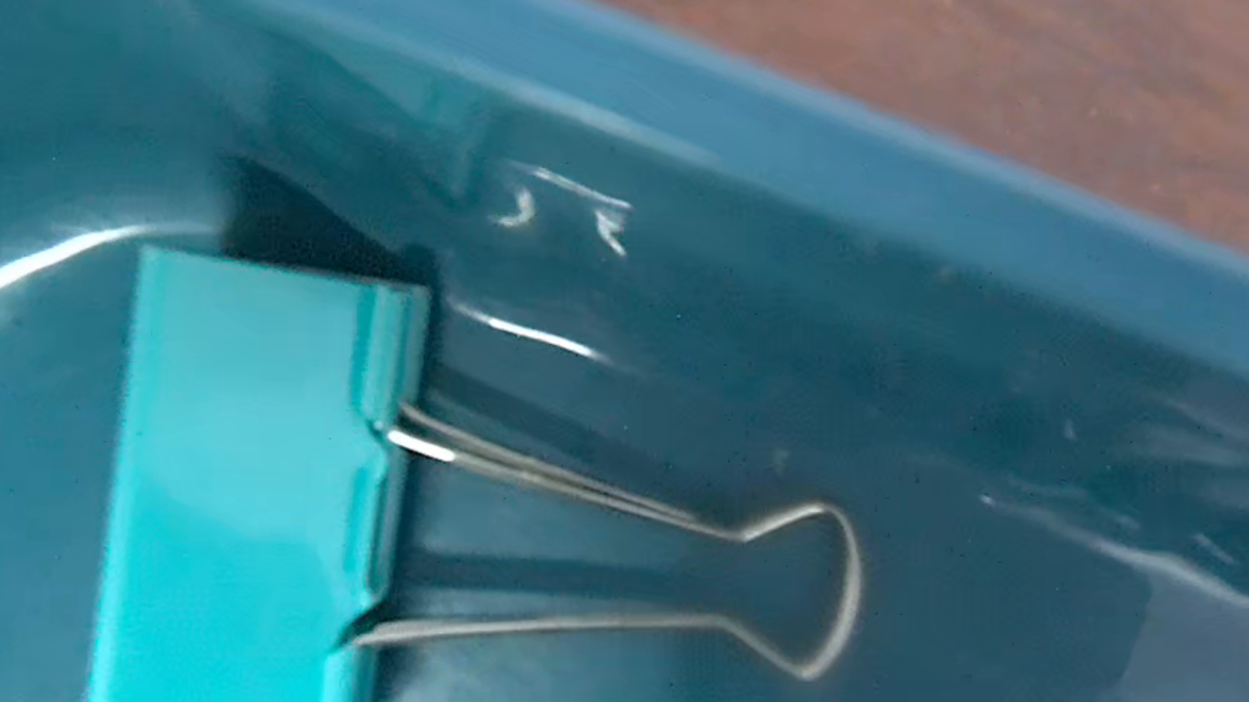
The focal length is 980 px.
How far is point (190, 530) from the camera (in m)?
0.102
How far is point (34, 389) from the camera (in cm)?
11.5
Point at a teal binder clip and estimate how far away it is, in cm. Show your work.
Pixel: (276, 430)
Endpoints: (109, 516), (861, 603)
Apparent span = √((861 - 109)² + (603 - 516)²) = 757 px
Physical span ≈ 8.5 cm
Depth = focal length · physical span / apparent span = 980 · 8.5 / 757 = 11.0 cm
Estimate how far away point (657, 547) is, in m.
0.119
